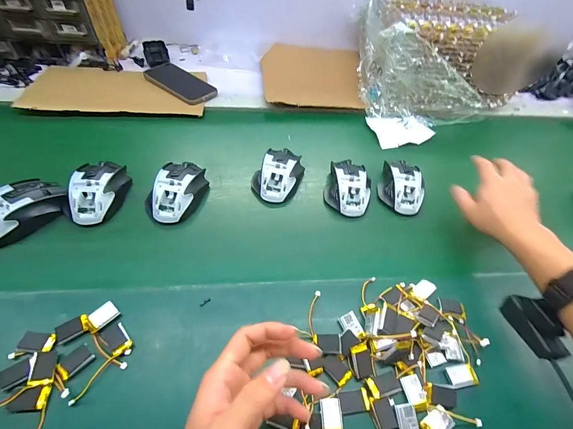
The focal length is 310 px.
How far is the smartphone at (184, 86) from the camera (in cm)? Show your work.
Opposite edges: (151, 68), (209, 100)
Real span parallel to the image plane ≈ 14.4 cm
Apparent span = sqrt((209 - 151)^2 + (100 - 68)^2) = 66 px
Distance = focal length * real span / apparent span = 310 * 14.4 / 66 = 67.6 cm
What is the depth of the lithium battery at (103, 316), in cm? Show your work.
Opposite edges: (88, 328), (117, 307)
Real span parallel to the image plane ≈ 4.0 cm
Apparent span = sqrt((117 - 88)^2 + (328 - 307)^2) = 36 px
Distance = focal length * real span / apparent span = 310 * 4.0 / 36 = 34.4 cm
